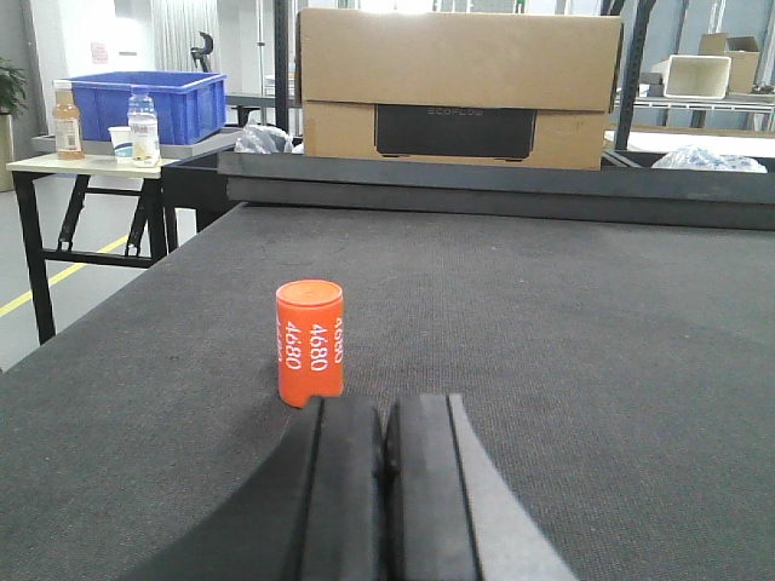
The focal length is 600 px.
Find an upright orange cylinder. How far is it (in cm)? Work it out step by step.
Position in the image: (311, 343)
Edges: (278, 344), (343, 343)
Size in the image = √((343 - 278)² + (344 - 343)²) = 65 px
Physical size ≈ 4.4 cm
Depth = focal length · physical size / size in the image = 600 · 4.4 / 65 = 40.6 cm
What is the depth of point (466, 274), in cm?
67.7
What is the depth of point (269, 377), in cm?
45.2
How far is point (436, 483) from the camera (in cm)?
8.5
